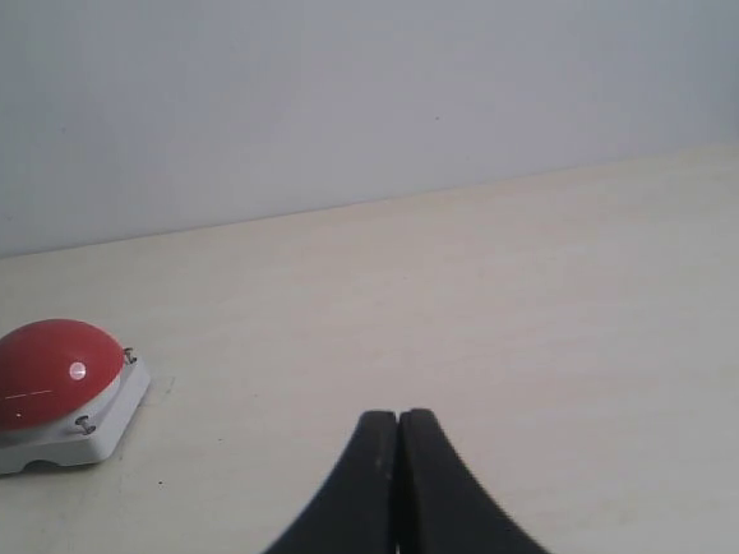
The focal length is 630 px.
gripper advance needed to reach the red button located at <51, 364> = 24 centimeters
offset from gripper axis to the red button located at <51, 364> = left by 20 centimeters / down by 11 centimeters
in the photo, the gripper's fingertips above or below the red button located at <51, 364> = below
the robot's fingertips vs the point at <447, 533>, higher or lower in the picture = higher
